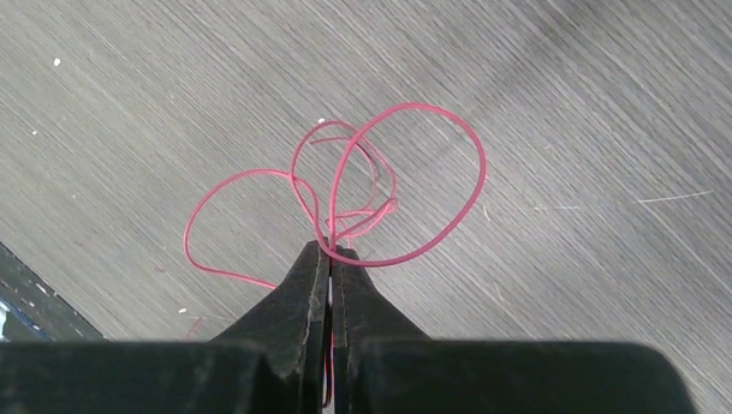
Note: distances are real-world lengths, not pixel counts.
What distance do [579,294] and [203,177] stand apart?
22.0cm

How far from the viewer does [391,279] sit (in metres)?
0.302

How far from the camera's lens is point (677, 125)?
0.221 metres

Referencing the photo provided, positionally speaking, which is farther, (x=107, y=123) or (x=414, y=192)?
(x=107, y=123)

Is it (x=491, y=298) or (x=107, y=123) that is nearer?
(x=491, y=298)

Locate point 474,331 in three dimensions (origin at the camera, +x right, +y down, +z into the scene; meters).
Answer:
(0.061, 0.071, 0.302)

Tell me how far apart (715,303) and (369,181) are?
175 millimetres

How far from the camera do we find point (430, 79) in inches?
9.53

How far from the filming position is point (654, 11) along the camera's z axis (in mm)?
204

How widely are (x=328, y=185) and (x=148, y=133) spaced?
0.118 metres

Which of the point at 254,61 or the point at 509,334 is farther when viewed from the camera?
the point at 509,334

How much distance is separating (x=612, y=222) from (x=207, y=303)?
26.0 centimetres

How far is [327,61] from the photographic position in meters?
0.253

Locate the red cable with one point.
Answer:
(363, 189)

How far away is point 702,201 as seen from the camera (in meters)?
0.232

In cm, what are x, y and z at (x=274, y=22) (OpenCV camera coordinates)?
(-4.5, -9.1, 25.1)

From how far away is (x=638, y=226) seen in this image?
24.5 centimetres

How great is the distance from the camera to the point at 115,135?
0.316 meters
